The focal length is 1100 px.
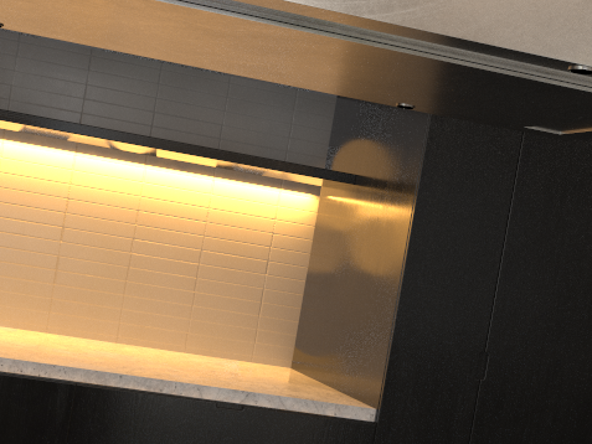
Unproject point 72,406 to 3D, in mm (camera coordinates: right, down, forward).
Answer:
(-751, 622, 3636)

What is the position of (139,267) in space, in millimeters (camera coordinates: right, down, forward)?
(-673, 195, 4706)

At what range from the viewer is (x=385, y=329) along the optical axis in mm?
4043

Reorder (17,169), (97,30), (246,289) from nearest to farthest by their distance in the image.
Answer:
(97,30)
(17,169)
(246,289)

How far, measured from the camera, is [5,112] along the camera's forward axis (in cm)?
413

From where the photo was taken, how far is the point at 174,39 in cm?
145

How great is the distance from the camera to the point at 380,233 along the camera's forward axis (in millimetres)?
4238

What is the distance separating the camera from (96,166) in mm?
4640

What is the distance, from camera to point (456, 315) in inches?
159

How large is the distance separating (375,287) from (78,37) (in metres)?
2.76

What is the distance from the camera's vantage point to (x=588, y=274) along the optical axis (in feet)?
13.8

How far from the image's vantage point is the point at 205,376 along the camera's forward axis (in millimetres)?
4059

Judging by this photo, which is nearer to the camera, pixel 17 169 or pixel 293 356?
pixel 17 169

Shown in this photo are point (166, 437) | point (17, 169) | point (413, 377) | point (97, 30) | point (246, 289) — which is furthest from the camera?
point (246, 289)

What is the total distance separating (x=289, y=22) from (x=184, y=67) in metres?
3.54

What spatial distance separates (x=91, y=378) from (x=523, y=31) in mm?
2684

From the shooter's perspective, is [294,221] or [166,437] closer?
[166,437]

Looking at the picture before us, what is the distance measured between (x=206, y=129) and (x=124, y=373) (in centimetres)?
143

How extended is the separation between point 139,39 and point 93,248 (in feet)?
10.6

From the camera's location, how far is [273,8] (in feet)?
4.00

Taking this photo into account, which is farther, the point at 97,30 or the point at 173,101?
the point at 173,101

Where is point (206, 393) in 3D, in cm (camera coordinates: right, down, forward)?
(-31, 60, 379)

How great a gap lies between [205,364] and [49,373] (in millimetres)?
978
